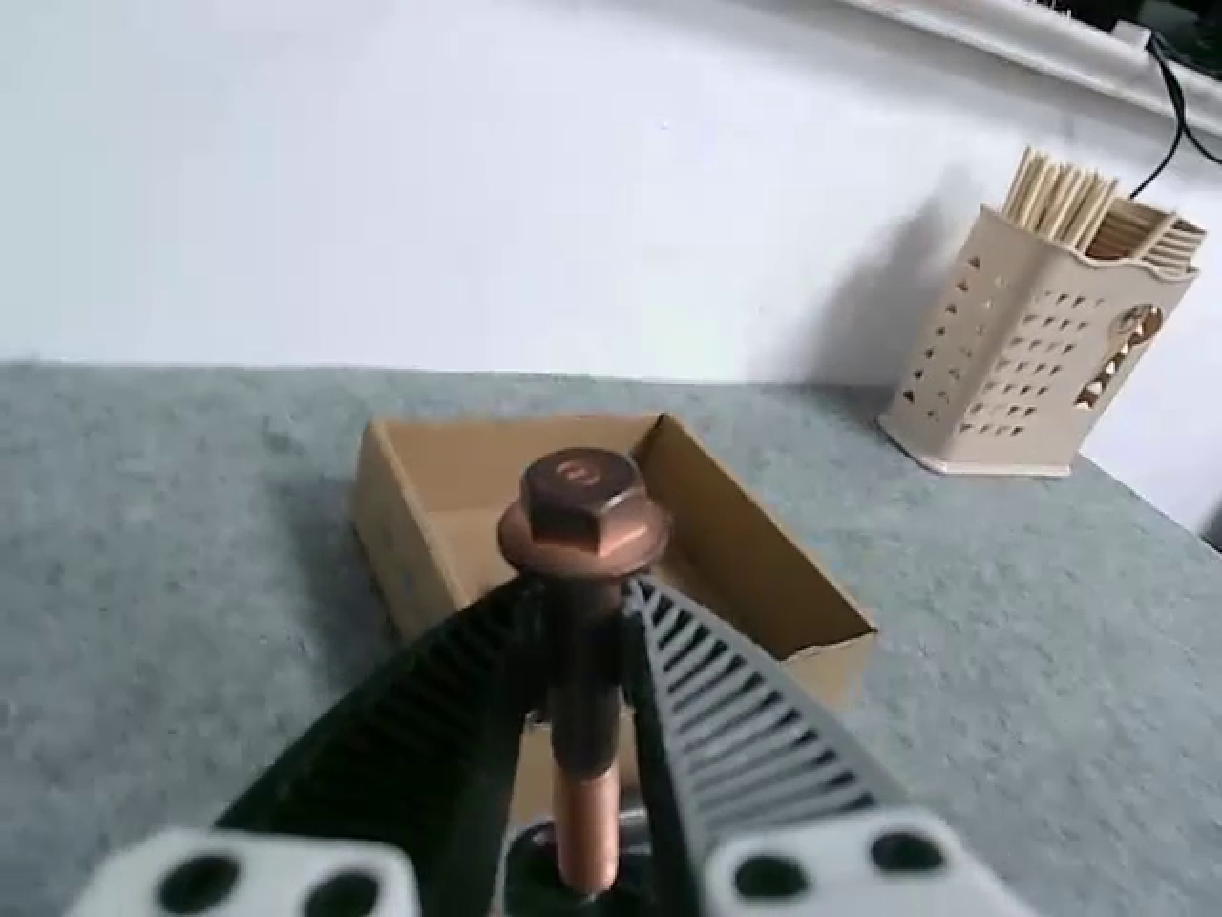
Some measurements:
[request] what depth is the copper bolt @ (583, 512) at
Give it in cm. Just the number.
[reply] 11.1
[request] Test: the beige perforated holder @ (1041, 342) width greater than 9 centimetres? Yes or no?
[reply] yes
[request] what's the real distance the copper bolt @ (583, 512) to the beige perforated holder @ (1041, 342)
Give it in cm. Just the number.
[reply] 50.7
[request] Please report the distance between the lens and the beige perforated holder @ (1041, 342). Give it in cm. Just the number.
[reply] 53.4
